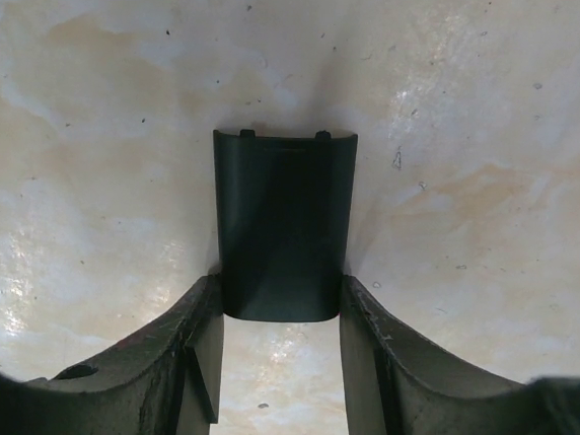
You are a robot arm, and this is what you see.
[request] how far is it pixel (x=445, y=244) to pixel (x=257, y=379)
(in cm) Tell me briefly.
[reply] The real-world distance between pixel (x=445, y=244) and pixel (x=257, y=379) is approximately 9.3 centimeters.
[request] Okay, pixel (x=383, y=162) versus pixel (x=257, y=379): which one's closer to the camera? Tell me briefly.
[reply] Of pixel (x=383, y=162) and pixel (x=257, y=379), nearest the camera position is pixel (x=383, y=162).
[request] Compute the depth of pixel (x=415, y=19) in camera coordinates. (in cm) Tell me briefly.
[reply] The distance between the lens and pixel (x=415, y=19) is 10.6 centimeters.
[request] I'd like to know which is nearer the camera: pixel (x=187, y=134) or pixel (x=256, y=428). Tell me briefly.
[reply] Looking at pixel (x=187, y=134) and pixel (x=256, y=428), what sits nearer the lens is pixel (x=187, y=134).
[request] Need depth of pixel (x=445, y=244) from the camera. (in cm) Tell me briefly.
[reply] From the lens, pixel (x=445, y=244) is about 14.1 centimeters away.
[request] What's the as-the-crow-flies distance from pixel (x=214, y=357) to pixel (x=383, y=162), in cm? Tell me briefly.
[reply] Measured point to point, pixel (x=214, y=357) and pixel (x=383, y=162) are 7.0 centimeters apart.
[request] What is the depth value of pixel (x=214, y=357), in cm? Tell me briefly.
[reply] The depth of pixel (x=214, y=357) is 10.7 centimeters.
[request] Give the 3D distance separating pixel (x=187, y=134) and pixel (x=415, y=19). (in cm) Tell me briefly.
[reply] Pixel (x=415, y=19) lies at a distance from pixel (x=187, y=134) of about 6.6 centimeters.
